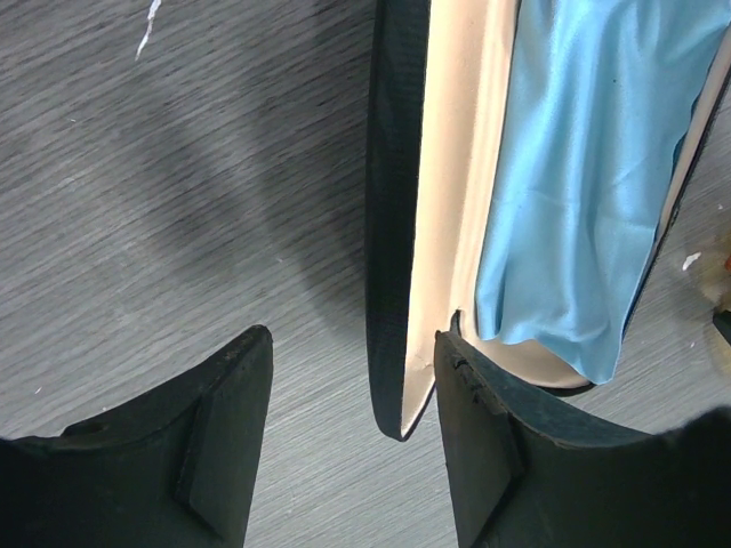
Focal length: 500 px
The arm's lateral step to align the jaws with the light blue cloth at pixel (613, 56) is 7.2 centimetres to the right.
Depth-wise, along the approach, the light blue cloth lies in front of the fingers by 5.1 centimetres.
